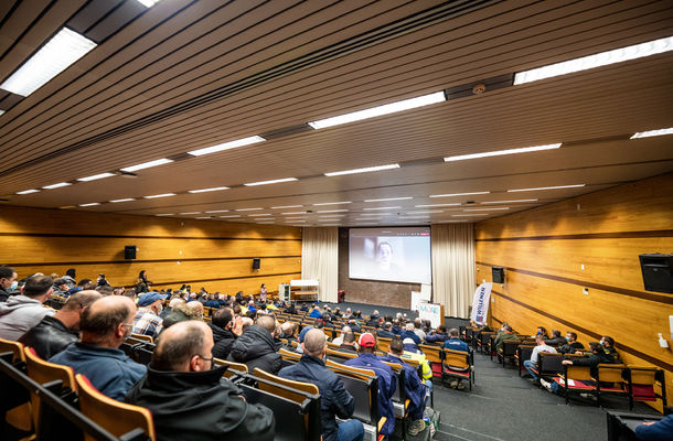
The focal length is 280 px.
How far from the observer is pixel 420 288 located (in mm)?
15609

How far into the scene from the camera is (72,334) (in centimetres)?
232

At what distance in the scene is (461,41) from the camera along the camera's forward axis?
1807 mm

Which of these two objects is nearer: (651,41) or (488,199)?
(651,41)

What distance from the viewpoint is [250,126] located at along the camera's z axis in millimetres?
3160

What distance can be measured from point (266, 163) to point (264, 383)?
3.40 meters

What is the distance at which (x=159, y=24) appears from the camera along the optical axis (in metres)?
1.71

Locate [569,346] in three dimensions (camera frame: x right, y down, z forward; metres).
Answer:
(5.14, 2.78, 6.07)

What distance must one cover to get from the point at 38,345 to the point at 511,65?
4239mm

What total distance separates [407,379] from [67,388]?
125 inches

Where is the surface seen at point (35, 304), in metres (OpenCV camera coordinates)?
(-2.75, 0.77, 2.52)

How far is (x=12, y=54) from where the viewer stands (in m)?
2.06

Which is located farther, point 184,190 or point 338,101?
point 184,190

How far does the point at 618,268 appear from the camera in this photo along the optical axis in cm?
578

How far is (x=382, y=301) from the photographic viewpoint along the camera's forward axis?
55.3 feet

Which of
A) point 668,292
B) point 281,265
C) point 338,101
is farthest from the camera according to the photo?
point 281,265

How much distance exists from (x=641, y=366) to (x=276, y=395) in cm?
709

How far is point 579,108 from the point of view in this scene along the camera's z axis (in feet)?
8.73

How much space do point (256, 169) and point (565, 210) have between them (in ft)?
26.7

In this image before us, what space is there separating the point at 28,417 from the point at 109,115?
8.93 feet

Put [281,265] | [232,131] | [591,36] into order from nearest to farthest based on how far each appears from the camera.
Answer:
[591,36], [232,131], [281,265]

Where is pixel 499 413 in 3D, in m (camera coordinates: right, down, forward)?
(2.76, 3.29, 4.68)

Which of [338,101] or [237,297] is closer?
[338,101]
